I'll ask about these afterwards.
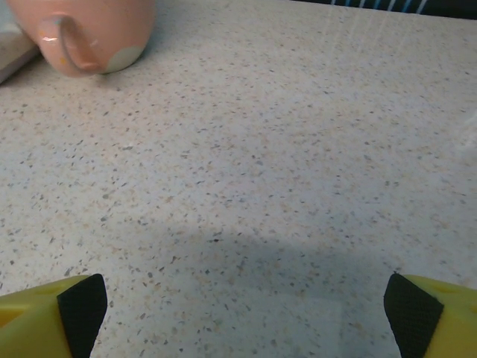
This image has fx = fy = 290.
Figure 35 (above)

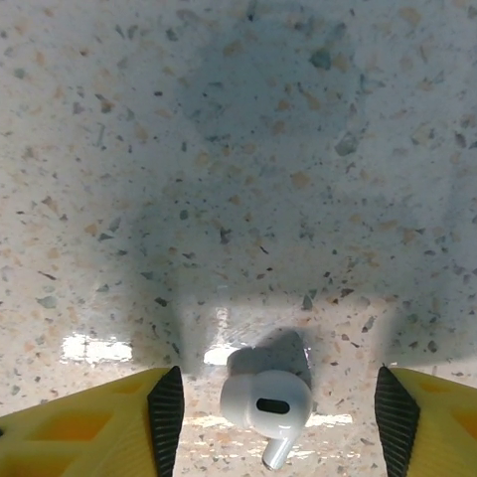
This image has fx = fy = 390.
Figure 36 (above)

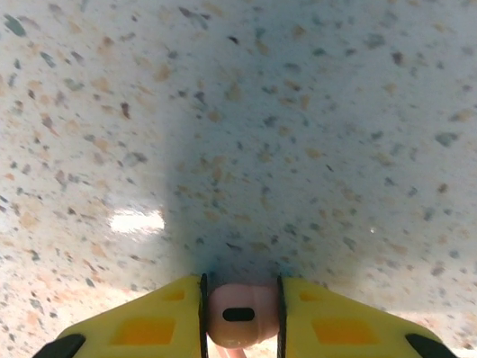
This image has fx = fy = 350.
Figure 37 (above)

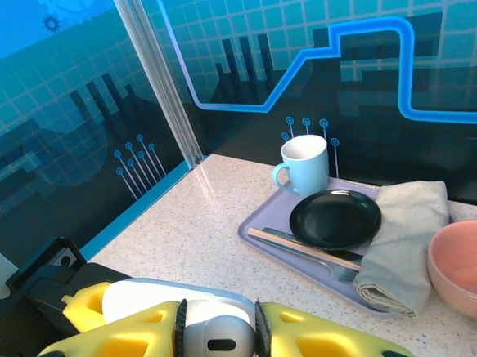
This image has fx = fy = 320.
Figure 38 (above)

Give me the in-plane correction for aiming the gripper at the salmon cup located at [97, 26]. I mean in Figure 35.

11.0cm left / 8.1cm up.

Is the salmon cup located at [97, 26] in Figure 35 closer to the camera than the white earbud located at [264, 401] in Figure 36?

No.

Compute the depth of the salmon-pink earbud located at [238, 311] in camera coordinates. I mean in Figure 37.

8.2cm.

